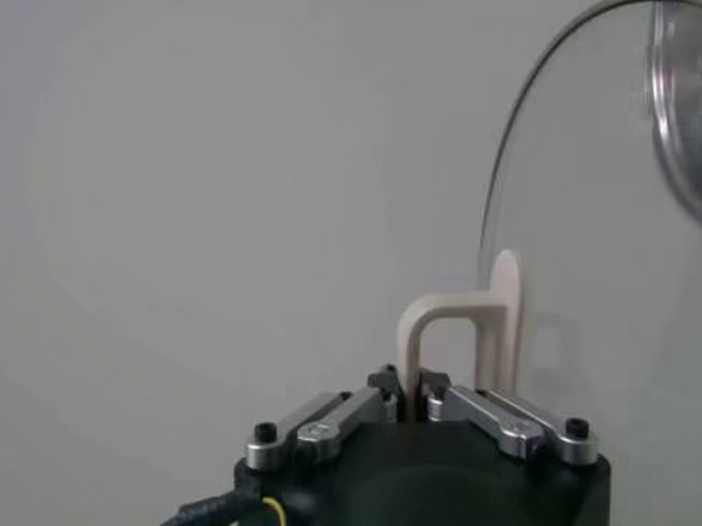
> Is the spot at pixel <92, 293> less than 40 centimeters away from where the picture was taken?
Nope
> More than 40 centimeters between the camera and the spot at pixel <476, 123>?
Yep
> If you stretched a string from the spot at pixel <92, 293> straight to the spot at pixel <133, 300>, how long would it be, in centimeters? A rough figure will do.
It's about 7 centimeters.
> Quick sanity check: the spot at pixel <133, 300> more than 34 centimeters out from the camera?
Yep
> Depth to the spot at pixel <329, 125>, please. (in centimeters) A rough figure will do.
Maybe 57 centimeters.
